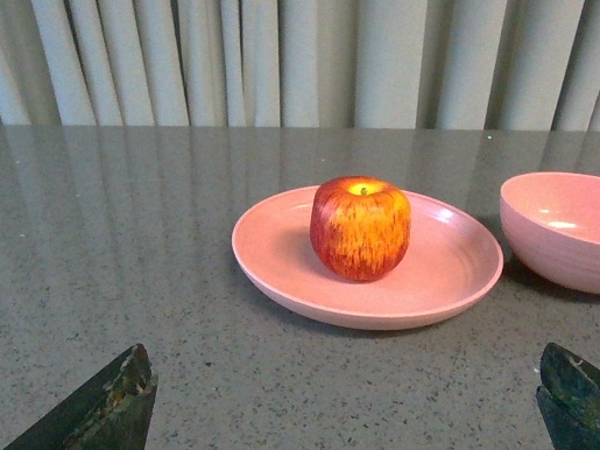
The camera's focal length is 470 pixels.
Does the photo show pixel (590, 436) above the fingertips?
No.

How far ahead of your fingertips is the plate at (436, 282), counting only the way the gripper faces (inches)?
Roughly 7.9 inches.

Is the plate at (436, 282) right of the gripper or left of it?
Right for the plate at (436, 282).

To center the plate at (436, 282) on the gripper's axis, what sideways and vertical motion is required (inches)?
It's 3.6 inches to the right and 4.6 inches down in the gripper's frame.

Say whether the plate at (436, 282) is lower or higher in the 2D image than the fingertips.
In the 2D image, the plate at (436, 282) appears higher than the fingertips.

